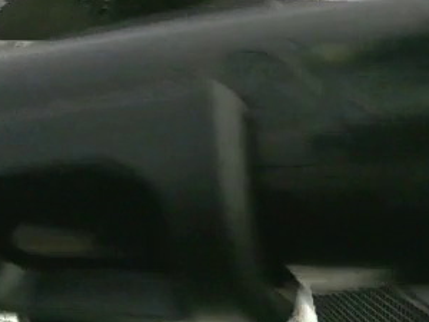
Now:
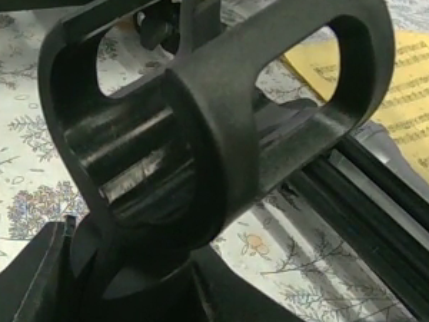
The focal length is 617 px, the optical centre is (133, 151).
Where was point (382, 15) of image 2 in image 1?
moved
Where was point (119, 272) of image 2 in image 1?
moved
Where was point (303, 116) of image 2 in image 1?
moved
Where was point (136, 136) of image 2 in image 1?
moved
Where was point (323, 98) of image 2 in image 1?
hidden
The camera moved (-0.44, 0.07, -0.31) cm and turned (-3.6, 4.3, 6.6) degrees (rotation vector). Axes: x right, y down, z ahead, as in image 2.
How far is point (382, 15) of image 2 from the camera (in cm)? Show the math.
Same point in image 1: it moved, so can't triangulate
Depth by eye: about 9.8 cm
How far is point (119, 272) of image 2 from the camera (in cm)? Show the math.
Same point in image 1: it moved, so can't triangulate
Depth by eye: about 10.2 cm
